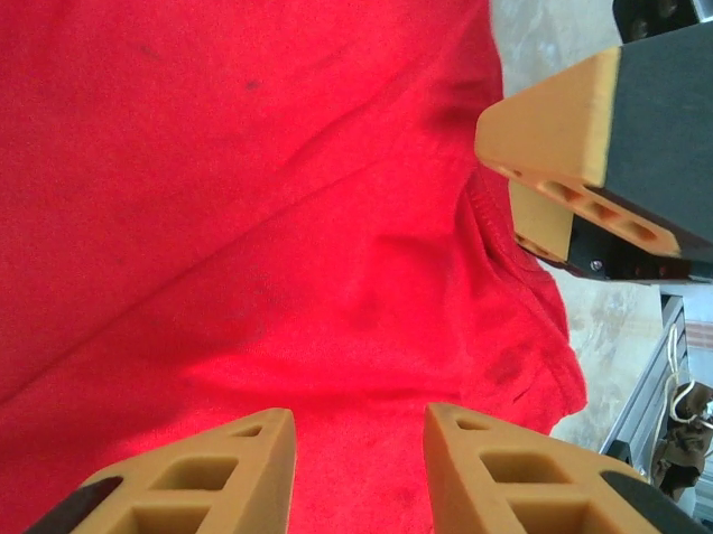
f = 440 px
> Which is closer: pixel (x=403, y=261), pixel (x=256, y=392)?
pixel (x=256, y=392)
> Camera-to-pixel (x=179, y=90) range? Give it in cm. Number only.
11.3
> If I'm looking through this camera, how far away is pixel (x=183, y=65)? Give it in cm. Number only.
11.2
> Give me the depth of pixel (x=611, y=219). Give it in cm. Number only.
12.2
> Distance of pixel (x=683, y=38) relative to pixel (x=183, y=65)? Give it in cm. Number only.
12.5
> What distance is pixel (x=144, y=367) from the camera at? Give it in cm. Number only.
10.9
> camera to pixel (x=683, y=38) distance pls
Give it in cm. Number only.
10.6
